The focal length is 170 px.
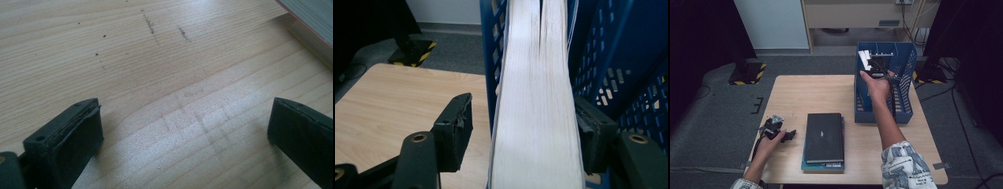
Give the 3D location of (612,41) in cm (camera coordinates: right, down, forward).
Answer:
(6.7, -3.2, 10.1)

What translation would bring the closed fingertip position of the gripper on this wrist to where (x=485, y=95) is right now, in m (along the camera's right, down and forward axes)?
(-0.044, -0.005, 0.280)

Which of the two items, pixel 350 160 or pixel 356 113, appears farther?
pixel 356 113

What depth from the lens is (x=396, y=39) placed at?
53.96 inches

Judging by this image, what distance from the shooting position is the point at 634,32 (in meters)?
0.177

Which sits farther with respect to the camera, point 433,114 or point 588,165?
point 433,114

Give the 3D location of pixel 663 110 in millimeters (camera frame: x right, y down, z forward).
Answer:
(164, 16, 172)

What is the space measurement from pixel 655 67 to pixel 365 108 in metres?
0.555

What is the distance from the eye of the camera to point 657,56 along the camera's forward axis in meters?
0.189

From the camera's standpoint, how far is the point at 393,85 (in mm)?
449

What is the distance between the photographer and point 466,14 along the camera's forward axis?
1.449m

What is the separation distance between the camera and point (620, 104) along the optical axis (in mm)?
260

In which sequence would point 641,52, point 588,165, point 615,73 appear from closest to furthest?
point 588,165
point 641,52
point 615,73

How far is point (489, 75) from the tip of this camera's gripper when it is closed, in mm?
42

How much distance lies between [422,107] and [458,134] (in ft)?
1.167

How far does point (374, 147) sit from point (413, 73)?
0.206 meters

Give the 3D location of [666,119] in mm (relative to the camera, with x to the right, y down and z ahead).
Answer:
(161, 24, 165)

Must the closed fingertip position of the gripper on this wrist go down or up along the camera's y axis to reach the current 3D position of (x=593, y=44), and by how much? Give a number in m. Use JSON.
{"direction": "up", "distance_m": 0.052}

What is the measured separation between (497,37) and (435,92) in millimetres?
316

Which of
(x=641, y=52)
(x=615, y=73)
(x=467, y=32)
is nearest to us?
(x=641, y=52)

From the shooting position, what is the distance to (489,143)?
1.061ft

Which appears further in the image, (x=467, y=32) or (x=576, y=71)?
(x=467, y=32)

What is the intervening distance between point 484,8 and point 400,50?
1.709 metres

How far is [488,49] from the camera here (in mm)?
128

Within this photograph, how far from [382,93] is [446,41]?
3.987ft

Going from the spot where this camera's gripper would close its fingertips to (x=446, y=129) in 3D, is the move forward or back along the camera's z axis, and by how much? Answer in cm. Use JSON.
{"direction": "back", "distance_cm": 4.2}

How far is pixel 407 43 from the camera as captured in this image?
1.421m
